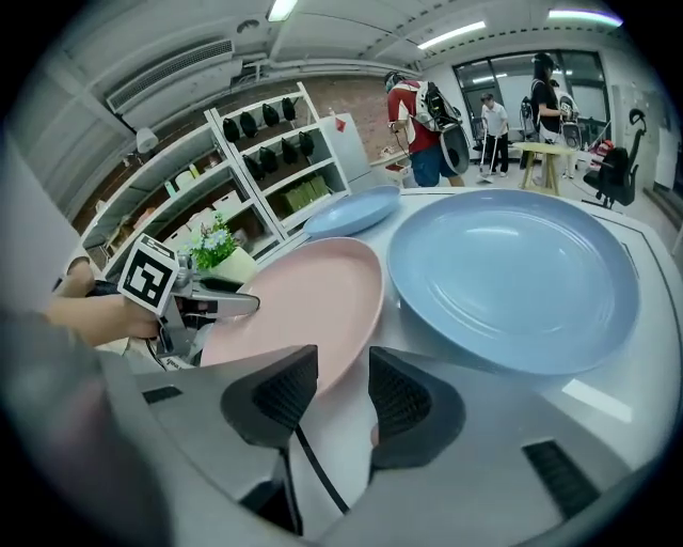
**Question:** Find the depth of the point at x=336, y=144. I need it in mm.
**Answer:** 1691 mm

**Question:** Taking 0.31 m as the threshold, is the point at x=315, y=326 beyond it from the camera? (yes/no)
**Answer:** no

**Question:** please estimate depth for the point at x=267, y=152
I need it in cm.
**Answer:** 124.7 cm

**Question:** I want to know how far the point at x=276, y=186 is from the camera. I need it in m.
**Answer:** 1.474 m

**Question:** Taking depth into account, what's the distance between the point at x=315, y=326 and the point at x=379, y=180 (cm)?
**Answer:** 285.9 cm

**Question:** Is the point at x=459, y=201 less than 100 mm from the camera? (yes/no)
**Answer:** no

